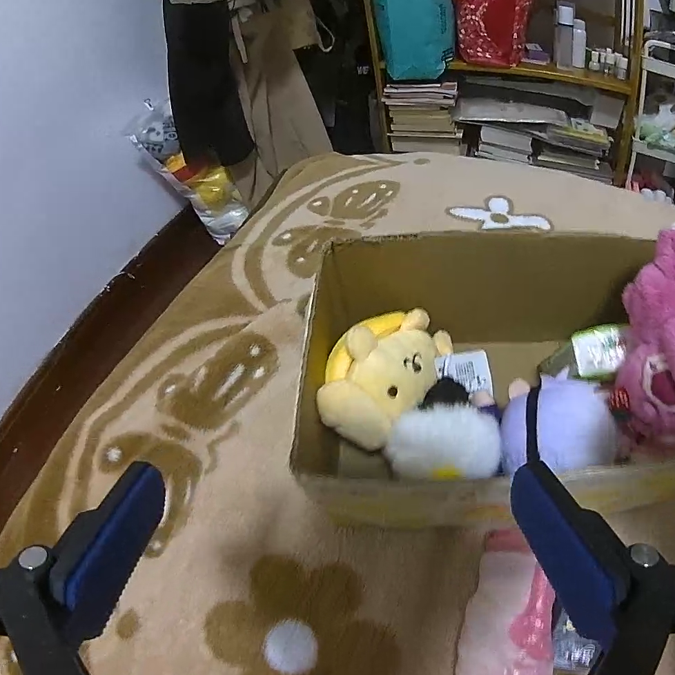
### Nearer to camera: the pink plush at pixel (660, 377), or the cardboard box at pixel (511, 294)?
The pink plush is closest.

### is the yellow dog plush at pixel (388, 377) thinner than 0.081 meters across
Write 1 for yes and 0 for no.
1

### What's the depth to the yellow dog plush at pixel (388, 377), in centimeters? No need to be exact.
About 22 centimeters from the camera.

